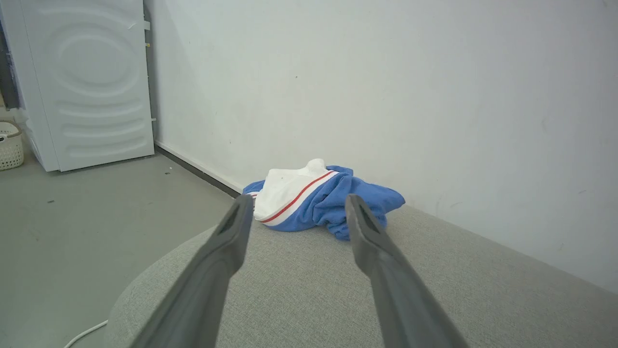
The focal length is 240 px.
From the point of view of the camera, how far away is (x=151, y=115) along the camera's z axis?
1266 millimetres

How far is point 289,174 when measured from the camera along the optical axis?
1.427 feet

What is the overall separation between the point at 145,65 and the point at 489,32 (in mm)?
1342

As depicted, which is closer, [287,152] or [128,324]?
[128,324]

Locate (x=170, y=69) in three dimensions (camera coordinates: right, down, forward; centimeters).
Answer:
(-66.1, -48.8, 114.1)

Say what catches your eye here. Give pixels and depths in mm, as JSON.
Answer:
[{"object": "washing machine", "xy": [91, 82], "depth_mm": 986}]

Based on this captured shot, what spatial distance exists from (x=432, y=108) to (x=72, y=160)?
145.1cm

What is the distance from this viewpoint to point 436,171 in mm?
606

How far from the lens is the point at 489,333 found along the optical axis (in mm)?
241

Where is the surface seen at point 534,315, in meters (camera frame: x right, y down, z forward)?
(0.272, 0.174, 0.265)

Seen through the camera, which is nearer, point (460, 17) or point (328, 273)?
point (328, 273)

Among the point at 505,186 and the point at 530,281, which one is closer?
the point at 530,281

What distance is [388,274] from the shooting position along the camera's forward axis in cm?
6.5

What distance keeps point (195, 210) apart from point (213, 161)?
260mm

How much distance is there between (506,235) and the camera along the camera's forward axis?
1.804ft

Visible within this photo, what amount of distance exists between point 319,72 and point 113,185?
106.6 cm

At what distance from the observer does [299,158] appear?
2.774 feet

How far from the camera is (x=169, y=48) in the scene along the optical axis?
109.5cm
